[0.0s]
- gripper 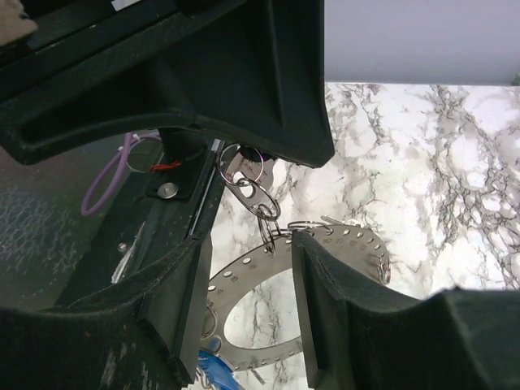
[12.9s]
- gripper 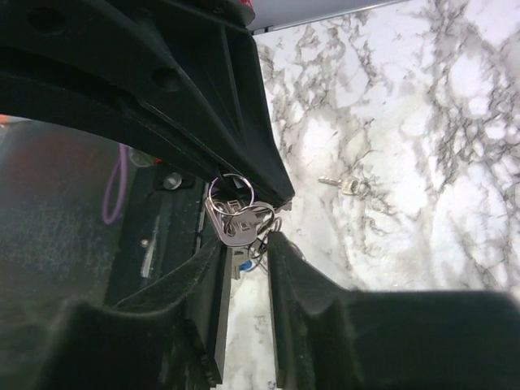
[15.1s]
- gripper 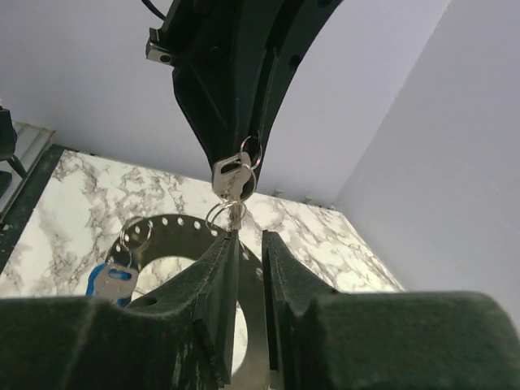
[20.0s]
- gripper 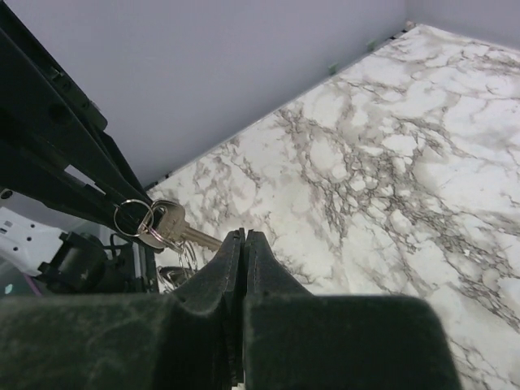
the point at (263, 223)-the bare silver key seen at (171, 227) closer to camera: bare silver key seen at (171, 227)
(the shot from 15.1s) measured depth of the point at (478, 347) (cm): 2.9
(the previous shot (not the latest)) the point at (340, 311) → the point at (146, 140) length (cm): 74.4
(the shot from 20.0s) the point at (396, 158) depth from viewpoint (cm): 48.5
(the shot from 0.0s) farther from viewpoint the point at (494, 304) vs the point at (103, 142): point at (103, 142)
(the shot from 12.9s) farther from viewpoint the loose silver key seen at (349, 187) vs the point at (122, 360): loose silver key seen at (349, 187)
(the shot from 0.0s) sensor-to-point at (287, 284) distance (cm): 36.2
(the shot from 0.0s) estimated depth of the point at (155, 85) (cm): 7.9
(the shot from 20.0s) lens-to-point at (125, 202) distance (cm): 15.3
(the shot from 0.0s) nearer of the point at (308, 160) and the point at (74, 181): point at (308, 160)
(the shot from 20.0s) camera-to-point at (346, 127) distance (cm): 57.4
